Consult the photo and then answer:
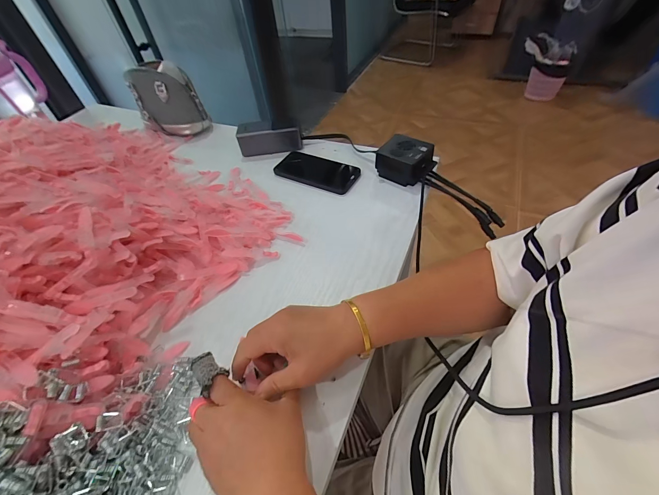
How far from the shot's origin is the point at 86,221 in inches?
14.62

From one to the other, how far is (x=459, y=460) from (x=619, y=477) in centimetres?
10.4

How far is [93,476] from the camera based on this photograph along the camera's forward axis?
266 millimetres

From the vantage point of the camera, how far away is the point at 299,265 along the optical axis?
44.0 centimetres

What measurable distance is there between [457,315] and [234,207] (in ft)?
1.27

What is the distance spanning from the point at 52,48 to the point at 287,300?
8.765ft

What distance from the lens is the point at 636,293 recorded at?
184 millimetres

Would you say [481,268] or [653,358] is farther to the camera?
[481,268]

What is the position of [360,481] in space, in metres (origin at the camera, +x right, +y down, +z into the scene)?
(0.042, 0.314, 0.410)

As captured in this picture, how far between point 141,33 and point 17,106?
1.25m

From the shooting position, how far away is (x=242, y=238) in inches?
17.93

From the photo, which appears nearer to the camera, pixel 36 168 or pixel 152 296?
pixel 152 296

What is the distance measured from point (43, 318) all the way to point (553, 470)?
0.43 meters

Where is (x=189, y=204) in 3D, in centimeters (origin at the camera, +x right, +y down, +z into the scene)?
(-21.7, -6.7, 47.3)

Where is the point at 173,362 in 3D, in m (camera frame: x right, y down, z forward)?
(-0.183, 0.135, 0.358)

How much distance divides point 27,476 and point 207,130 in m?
0.67

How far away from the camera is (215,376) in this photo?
27.8 cm

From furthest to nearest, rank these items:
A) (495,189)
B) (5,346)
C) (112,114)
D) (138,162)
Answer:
(495,189) > (112,114) > (138,162) > (5,346)

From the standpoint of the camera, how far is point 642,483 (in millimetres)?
149

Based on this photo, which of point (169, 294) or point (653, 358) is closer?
point (653, 358)

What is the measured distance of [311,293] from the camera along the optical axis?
40.4cm

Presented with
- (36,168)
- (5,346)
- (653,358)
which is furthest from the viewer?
(36,168)

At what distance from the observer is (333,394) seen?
0.32 metres
